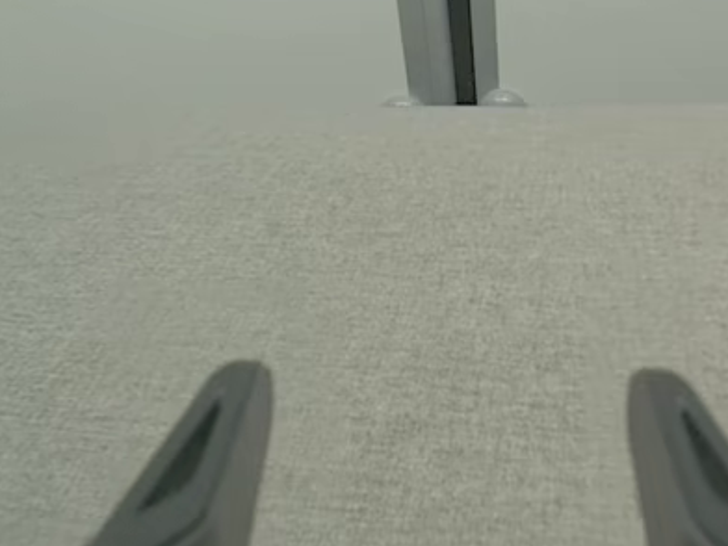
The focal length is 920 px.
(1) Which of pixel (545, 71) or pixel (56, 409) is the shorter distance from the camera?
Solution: Pixel (56, 409)
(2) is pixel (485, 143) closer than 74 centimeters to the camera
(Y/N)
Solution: Y
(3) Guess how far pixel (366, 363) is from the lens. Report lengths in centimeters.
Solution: 23.8 centimeters
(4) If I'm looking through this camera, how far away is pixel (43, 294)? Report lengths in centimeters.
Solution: 29.0 centimeters
